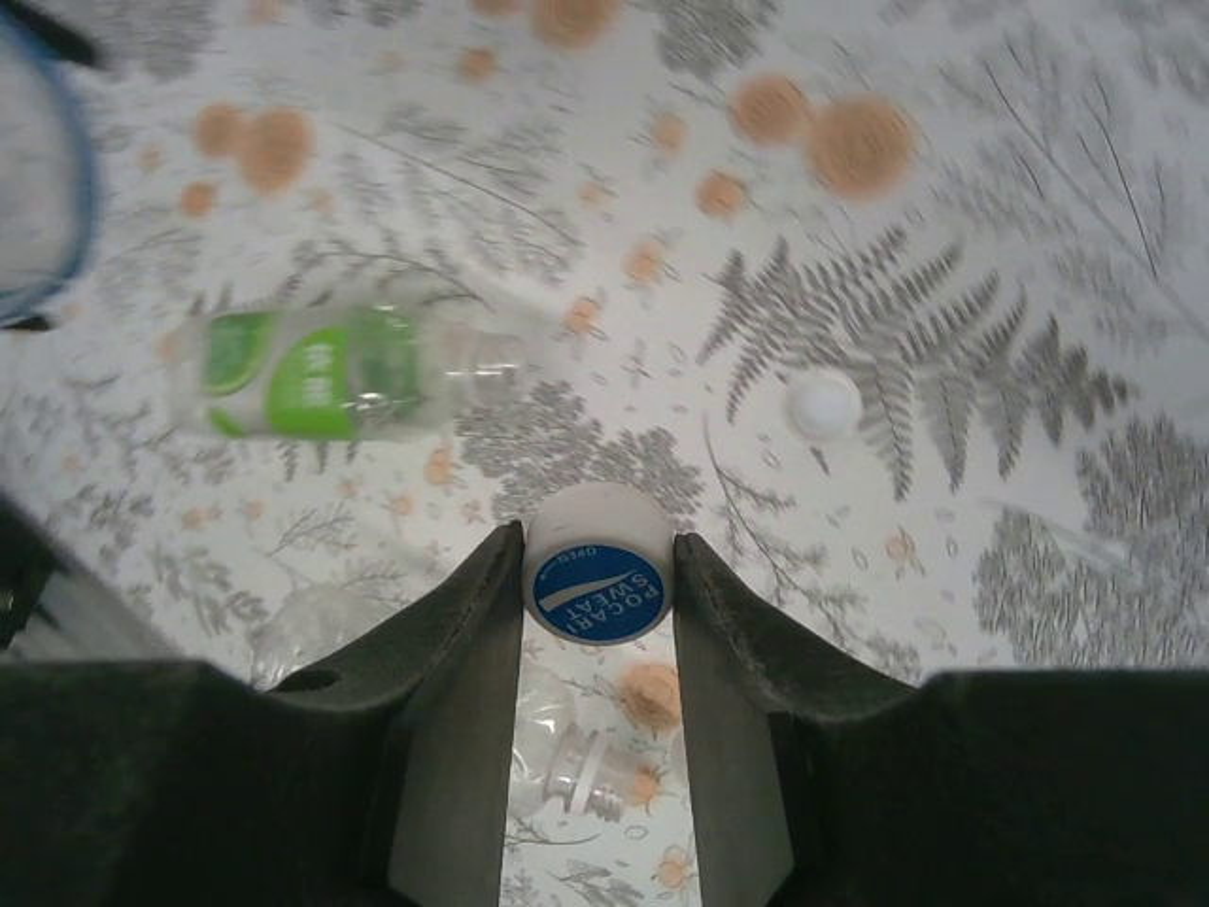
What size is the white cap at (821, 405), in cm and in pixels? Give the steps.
True size: about 2.9 cm
Endpoints: (786, 405), (862, 405)
Size in pixels = 862 - 786 = 76 px
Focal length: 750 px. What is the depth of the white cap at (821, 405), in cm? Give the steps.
Depth = focal length * true size / size in pixels = 750 * 2.9 / 76 = 28.6 cm
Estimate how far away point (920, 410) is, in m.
0.284
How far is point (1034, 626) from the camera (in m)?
0.270
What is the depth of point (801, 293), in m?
0.300
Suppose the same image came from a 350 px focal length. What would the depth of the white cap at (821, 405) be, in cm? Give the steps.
Depth = focal length * true size / size in pixels = 350 * 2.9 / 76 = 13.4 cm
